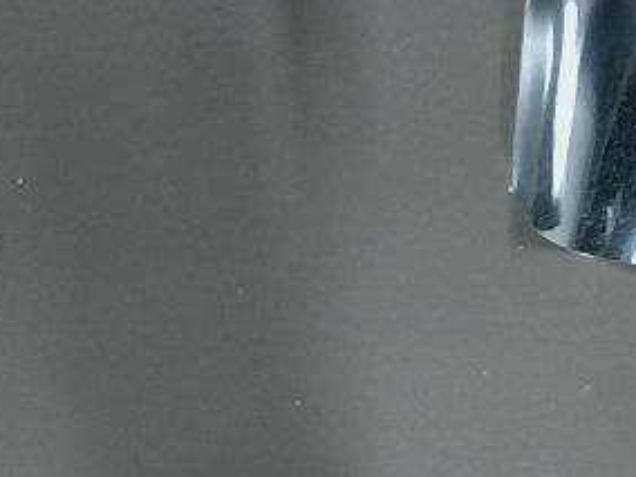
> Where along the depth axis is pixel column 220, row 231, counting from the camera? Use a full sentence.
In this image, the depth of pixel column 220, row 231 is roughly 364 millimetres.
> Where along the depth axis is pixel column 339, row 222, counting from the camera? Use a full sentence.
In this image, the depth of pixel column 339, row 222 is roughly 359 millimetres.
> Where along the depth axis is pixel column 511, row 359, counting from the camera? Use a full sentence.
In this image, the depth of pixel column 511, row 359 is roughly 352 millimetres.
